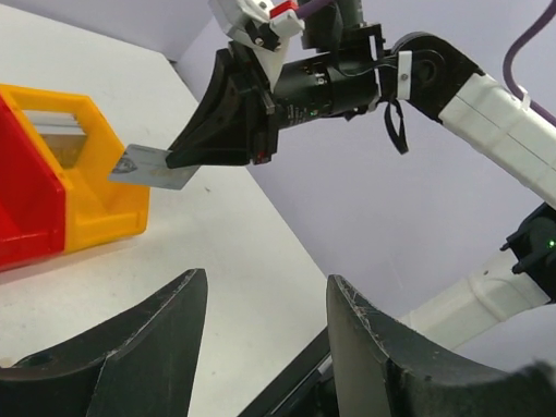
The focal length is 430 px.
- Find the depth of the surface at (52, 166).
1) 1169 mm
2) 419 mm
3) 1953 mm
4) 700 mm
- 2
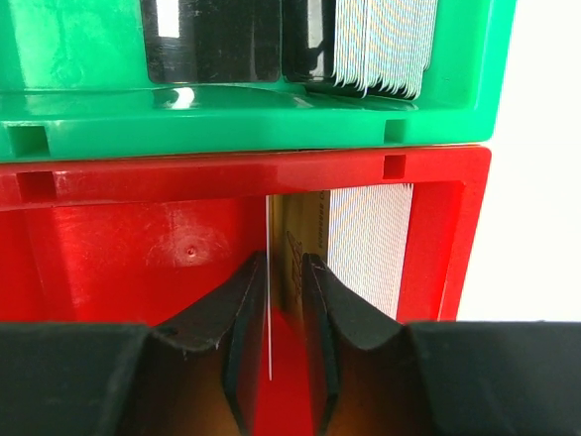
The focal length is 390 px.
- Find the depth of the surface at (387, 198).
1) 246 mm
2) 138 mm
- 2
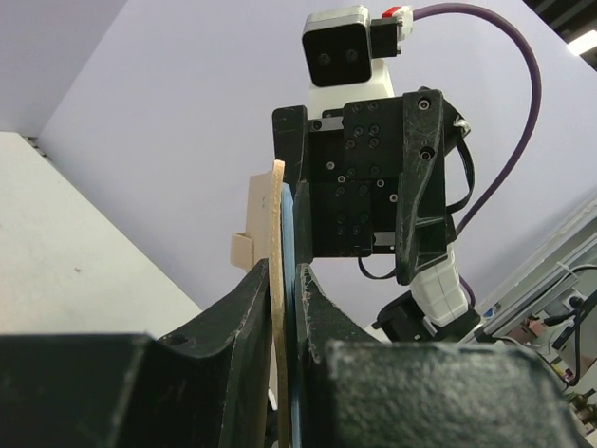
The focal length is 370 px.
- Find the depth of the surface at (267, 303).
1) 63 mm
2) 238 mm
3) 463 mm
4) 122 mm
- 4
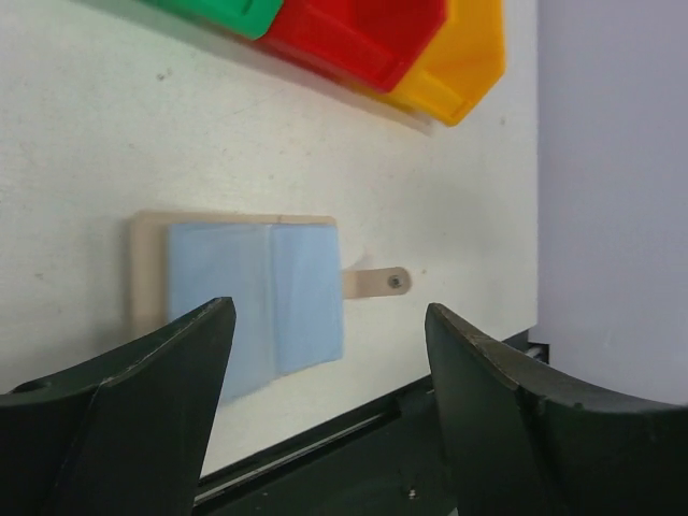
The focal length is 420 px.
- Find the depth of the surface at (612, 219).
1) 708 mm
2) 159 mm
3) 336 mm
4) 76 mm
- 1
